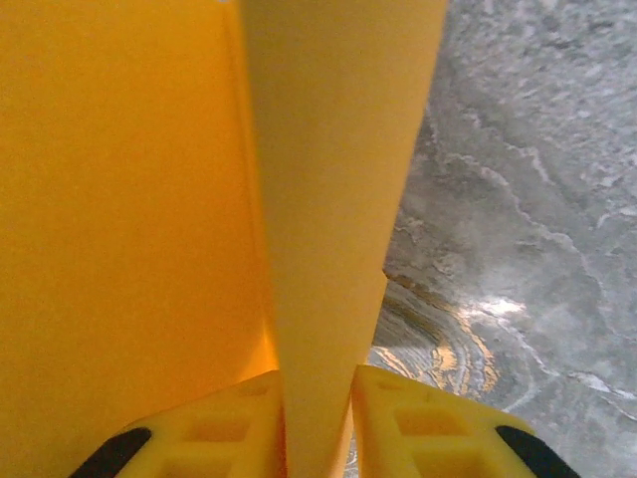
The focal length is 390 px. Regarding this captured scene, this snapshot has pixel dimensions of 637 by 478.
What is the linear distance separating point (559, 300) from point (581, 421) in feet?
0.127

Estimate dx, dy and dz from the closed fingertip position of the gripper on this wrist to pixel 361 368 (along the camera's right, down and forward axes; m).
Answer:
(0.008, -0.006, -0.005)

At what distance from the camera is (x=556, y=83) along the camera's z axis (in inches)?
2.86

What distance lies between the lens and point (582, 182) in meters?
0.079

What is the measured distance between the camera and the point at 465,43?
73mm

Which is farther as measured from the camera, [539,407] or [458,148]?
[539,407]

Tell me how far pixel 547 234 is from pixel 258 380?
70 mm

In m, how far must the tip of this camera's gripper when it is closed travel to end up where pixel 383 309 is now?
0.024

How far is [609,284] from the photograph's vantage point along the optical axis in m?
0.086

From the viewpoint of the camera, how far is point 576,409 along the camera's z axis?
101 mm

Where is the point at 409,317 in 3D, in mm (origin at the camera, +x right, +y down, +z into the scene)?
(23, 20, 98)

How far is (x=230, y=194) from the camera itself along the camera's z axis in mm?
92

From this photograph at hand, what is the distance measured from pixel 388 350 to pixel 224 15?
0.088 meters

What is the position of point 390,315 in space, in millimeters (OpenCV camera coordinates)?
(18, 19, 99)

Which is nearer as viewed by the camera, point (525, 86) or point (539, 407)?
point (525, 86)

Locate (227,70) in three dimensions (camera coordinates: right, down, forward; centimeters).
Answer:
(-2.0, -3.6, 8.3)

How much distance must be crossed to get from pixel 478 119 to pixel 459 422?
0.057 m

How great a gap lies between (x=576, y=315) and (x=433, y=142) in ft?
0.176

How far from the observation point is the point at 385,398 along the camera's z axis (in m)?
0.074

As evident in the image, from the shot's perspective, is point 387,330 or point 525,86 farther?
point 387,330

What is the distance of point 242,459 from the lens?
2.21 inches

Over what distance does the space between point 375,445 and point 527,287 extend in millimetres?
53

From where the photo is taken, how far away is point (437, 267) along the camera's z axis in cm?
9.2

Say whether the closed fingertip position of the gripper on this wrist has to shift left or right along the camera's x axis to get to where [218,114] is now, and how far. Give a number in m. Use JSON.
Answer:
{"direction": "left", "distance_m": 0.024}
